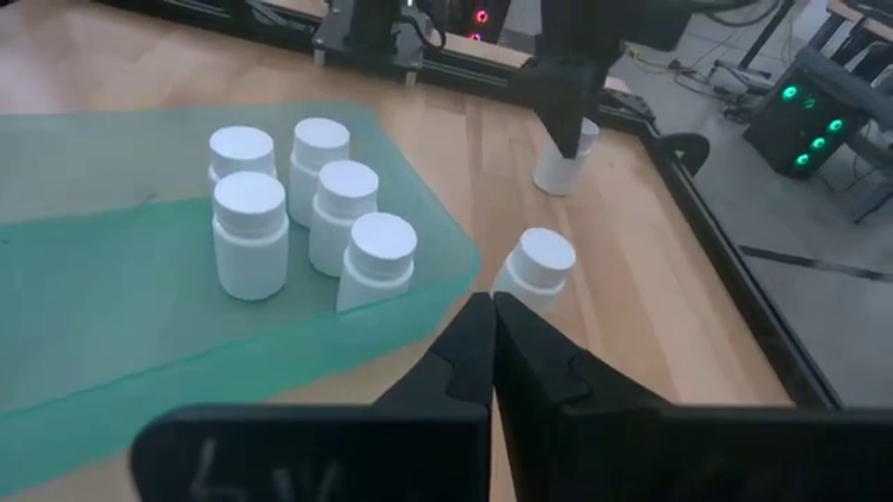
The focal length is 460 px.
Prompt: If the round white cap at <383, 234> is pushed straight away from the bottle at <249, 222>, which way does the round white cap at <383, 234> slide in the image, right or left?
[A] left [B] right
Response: [B] right

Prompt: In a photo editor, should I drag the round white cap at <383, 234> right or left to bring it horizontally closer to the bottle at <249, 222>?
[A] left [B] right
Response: [A] left

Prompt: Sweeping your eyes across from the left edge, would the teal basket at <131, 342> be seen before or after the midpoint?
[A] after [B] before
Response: [B] before

